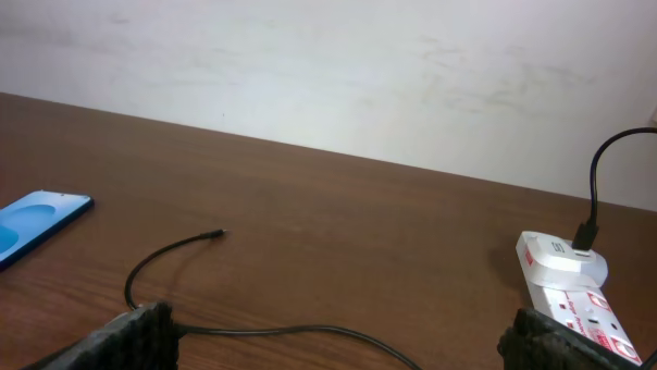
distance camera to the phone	378mm
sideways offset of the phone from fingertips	334mm to the left
